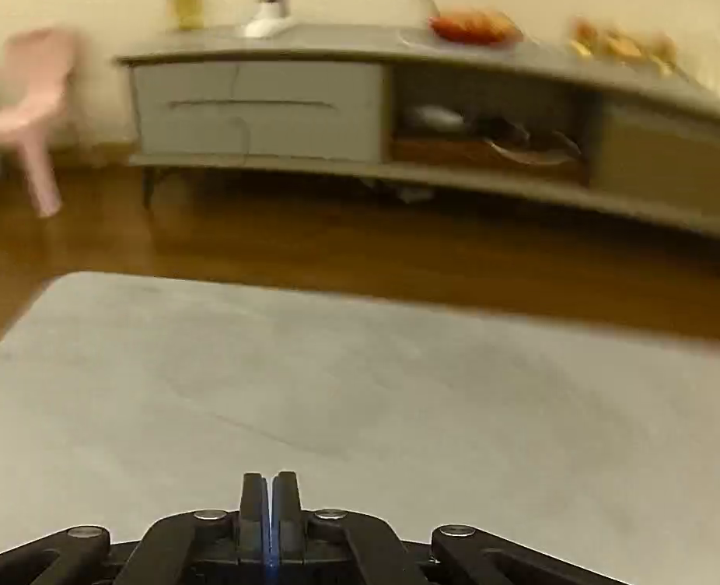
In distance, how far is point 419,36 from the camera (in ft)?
4.362

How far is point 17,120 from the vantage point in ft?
4.688

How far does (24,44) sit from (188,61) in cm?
78.7

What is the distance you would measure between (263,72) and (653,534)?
4.038ft

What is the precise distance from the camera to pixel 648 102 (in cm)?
116.8

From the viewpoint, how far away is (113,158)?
68.52 inches

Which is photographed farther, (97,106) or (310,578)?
(97,106)

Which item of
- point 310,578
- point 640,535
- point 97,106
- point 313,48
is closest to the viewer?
point 310,578

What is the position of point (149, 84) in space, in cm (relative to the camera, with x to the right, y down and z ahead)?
(-49.1, -52.1, 129.5)

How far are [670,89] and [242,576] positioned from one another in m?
1.445

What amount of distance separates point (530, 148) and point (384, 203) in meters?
0.405

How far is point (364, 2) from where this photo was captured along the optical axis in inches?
57.00

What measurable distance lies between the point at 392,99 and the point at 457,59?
185mm

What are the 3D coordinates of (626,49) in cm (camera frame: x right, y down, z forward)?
(71.8, -65.6, 134.0)

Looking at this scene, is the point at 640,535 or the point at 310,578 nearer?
the point at 310,578

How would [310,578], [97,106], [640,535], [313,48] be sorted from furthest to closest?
[97,106] → [313,48] → [640,535] → [310,578]

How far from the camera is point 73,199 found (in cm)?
155.0

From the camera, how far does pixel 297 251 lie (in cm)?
132.9

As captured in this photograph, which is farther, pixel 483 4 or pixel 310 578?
pixel 483 4

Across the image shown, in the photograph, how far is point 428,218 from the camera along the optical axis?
1.460 m

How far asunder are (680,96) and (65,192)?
1681 mm

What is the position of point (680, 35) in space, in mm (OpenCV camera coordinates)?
(909, -735, 1336)

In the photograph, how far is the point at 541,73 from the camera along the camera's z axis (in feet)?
3.792
